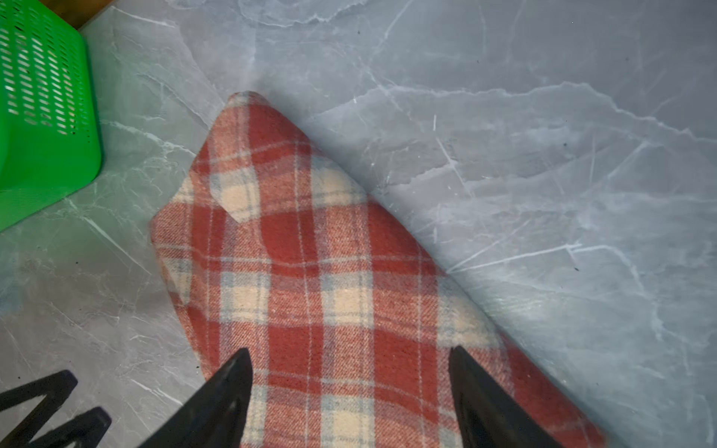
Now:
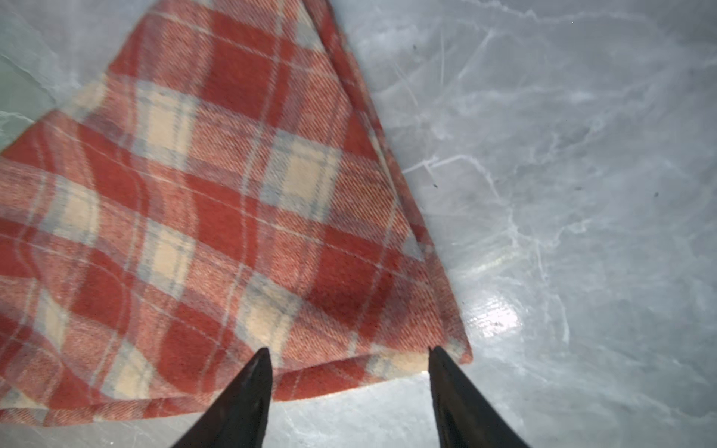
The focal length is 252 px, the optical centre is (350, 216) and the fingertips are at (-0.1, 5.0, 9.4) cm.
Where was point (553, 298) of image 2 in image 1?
[698, 398]
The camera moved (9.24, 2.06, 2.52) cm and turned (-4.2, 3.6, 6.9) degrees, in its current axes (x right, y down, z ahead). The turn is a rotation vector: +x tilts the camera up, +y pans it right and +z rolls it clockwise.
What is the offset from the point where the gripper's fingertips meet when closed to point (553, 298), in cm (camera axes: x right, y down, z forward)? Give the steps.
In image 1: (698, 398)
Lens distortion: small
Without the rotation = (698, 398) rotated by (4.2, -3.6, -6.9) degrees = (659, 322)
Parallax in x = 659 - 553 = 106 px
Pixels from centre = 659 - 350 = 309 px
Depth = (focal length × move right - pixels from centre × move ahead) / parallax = (252 × 9.24 - 309 × 2.52) / 106 = (2328.48 - 778.68) / 106 = 1549.8 / 106 = 14.6 cm
Right of the camera ≈ 11.8 cm
Down from the camera ≈ 4.5 cm
From the fingertips = (right, down, depth) - fingertips = (11.8, 4.5, 14.6) - (-0.1, 5.0, 9.4) = (11.9, -0.5, 5.2) cm
Between the fingers? no
